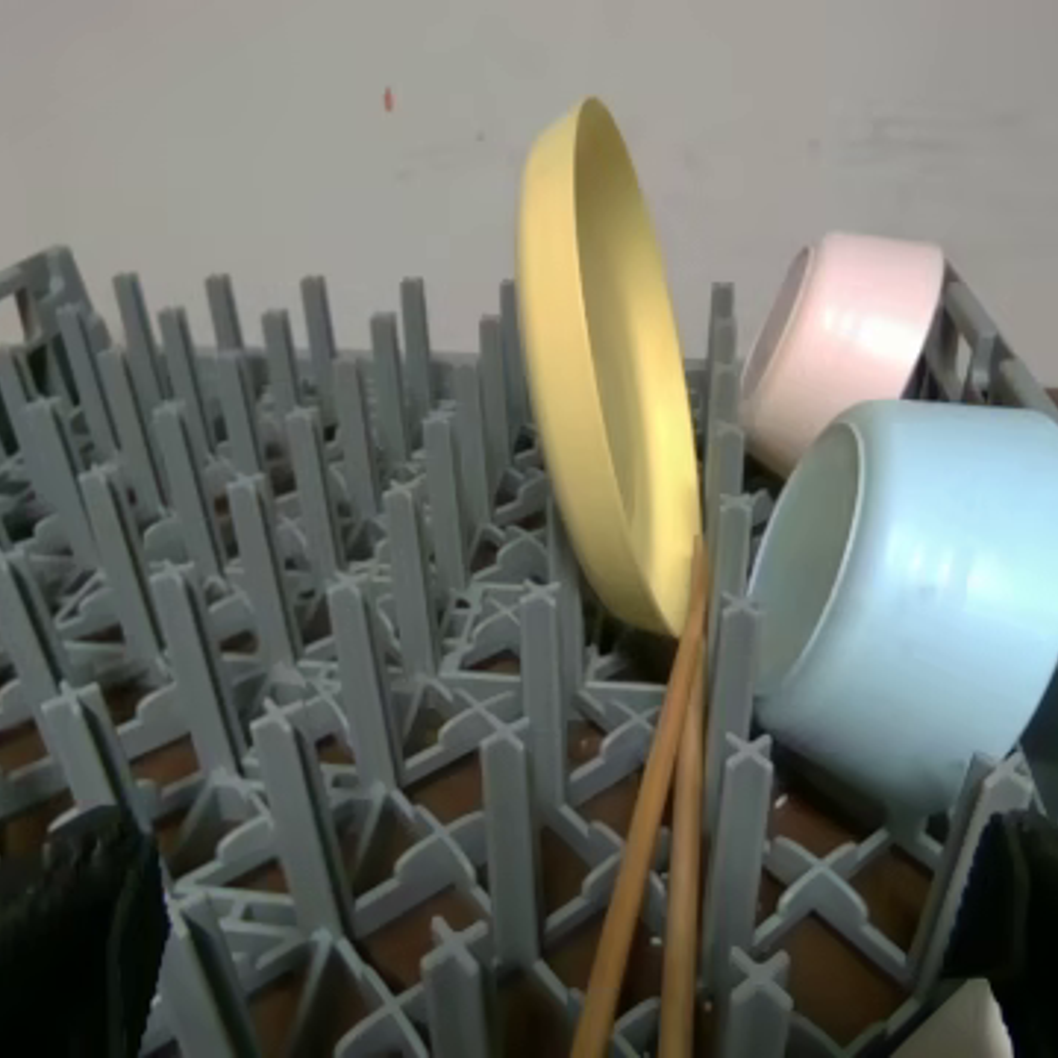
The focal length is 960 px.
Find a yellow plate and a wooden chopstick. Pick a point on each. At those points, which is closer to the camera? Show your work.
Yellow plate: pixel (624, 386), depth ≈ 37.8 cm
Wooden chopstick: pixel (650, 797), depth ≈ 26.1 cm
Compare the depths: 26.1 < 37.8
Closer to the camera: wooden chopstick
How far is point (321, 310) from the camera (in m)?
0.513
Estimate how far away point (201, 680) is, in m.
0.288
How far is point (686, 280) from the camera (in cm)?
58.3
